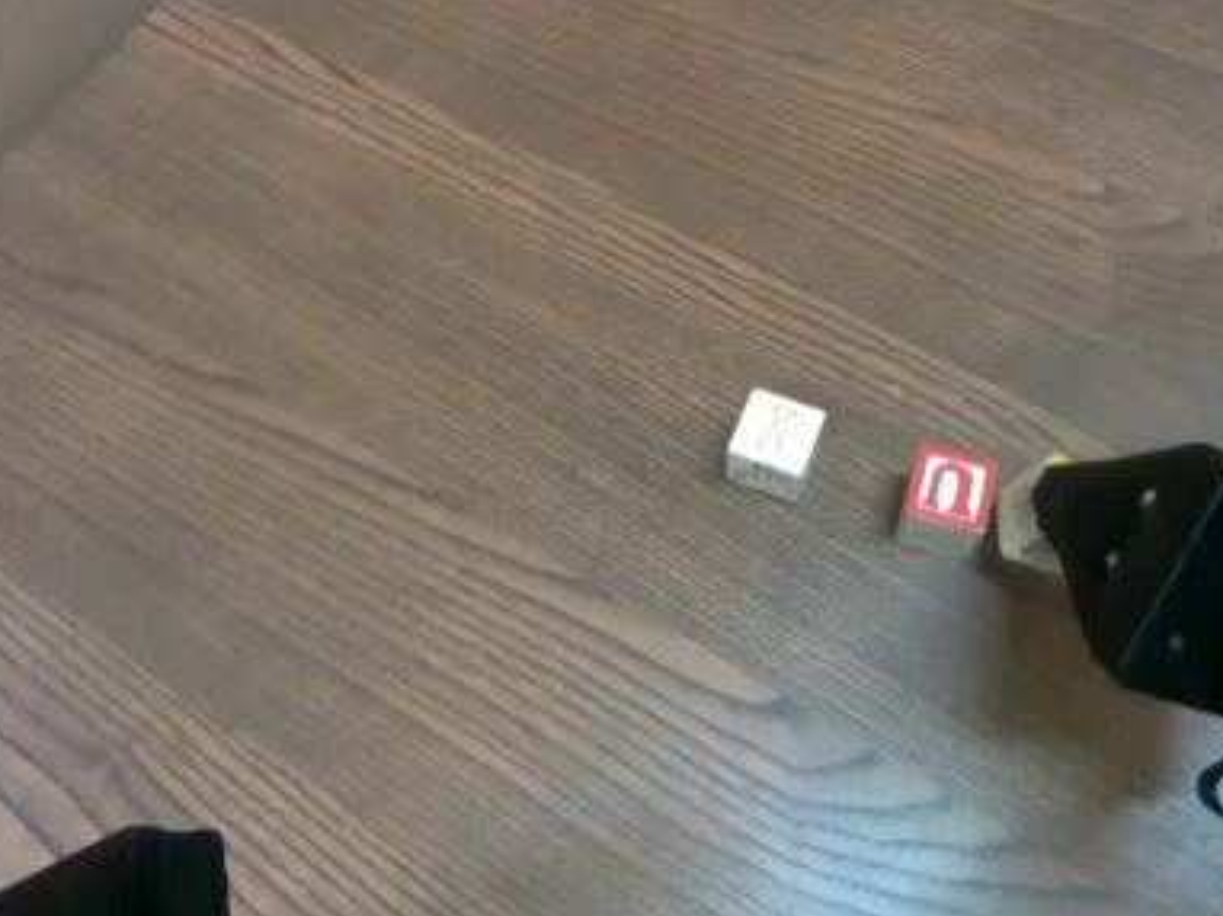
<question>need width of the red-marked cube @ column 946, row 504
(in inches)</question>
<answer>About 1.2 in</answer>
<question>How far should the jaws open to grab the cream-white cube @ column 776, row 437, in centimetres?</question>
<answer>About 2.9 cm</answer>
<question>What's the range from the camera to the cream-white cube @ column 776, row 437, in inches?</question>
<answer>About 15.7 in</answer>
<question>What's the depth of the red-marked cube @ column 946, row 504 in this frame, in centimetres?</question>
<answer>About 38.5 cm</answer>
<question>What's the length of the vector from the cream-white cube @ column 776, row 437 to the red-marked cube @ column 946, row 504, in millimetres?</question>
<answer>About 68 mm</answer>
